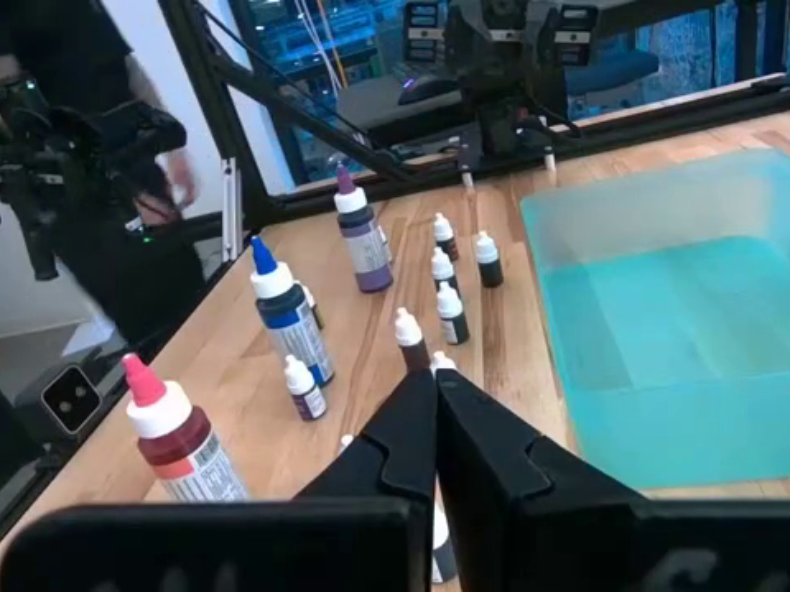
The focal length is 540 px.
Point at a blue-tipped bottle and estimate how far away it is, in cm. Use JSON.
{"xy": [288, 321], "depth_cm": 36.7}
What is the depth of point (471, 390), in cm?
9.2
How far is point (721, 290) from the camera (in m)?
0.37
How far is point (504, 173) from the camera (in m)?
0.70
